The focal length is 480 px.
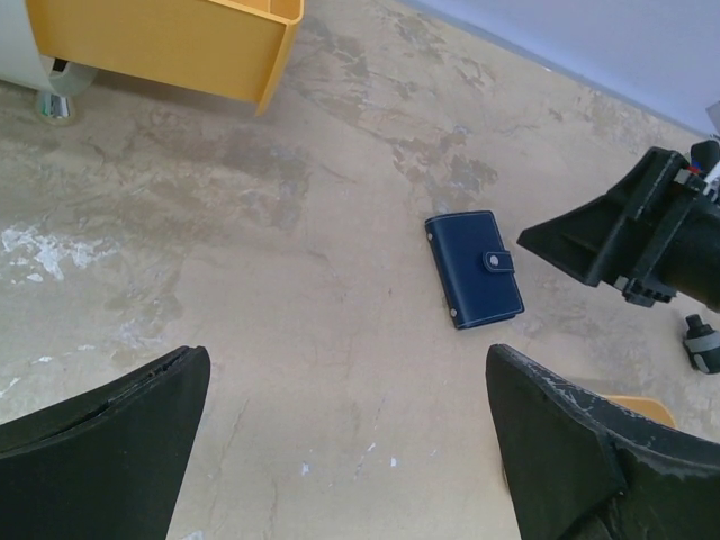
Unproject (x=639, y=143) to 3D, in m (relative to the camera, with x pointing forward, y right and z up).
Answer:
(0.649, 0.382, 0.173)

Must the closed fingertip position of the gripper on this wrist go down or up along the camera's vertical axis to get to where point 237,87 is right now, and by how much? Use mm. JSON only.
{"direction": "up", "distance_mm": 129}

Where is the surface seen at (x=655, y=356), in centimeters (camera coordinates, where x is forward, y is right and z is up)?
(53.6, 33.5, -9.8)

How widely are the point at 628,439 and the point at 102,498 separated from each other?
0.305 feet

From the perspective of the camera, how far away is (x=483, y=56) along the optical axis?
56.1 cm

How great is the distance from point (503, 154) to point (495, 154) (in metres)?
0.012

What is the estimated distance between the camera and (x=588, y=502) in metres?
0.079

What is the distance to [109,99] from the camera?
36.3cm

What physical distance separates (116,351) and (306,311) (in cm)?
13.5

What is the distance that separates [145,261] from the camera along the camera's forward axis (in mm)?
340

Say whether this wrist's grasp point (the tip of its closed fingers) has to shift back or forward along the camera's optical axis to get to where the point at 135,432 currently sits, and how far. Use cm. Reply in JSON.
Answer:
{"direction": "back", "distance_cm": 4.7}

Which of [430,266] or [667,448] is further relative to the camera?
[430,266]

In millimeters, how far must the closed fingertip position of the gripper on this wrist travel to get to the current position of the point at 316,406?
227

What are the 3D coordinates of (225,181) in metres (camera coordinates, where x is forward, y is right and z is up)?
(0.382, -0.105, 0.069)

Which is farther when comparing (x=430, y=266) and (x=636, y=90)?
(x=636, y=90)

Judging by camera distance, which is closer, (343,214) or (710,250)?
(710,250)

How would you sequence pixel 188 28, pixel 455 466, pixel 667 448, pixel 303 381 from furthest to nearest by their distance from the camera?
pixel 455 466 → pixel 303 381 → pixel 188 28 → pixel 667 448

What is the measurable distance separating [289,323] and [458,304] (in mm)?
150

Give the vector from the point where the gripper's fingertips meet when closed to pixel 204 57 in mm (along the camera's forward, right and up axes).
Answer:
(103, -76, 136)

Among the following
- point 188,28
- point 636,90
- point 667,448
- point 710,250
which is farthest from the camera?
point 636,90

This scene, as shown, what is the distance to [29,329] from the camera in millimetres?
300

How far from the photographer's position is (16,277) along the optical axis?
30.5cm

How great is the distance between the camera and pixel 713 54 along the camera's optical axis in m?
0.620

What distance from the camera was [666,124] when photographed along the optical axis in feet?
2.281

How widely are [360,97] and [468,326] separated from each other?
23.9 cm

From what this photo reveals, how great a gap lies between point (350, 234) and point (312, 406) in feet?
0.479

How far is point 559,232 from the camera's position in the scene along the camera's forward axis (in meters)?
0.362
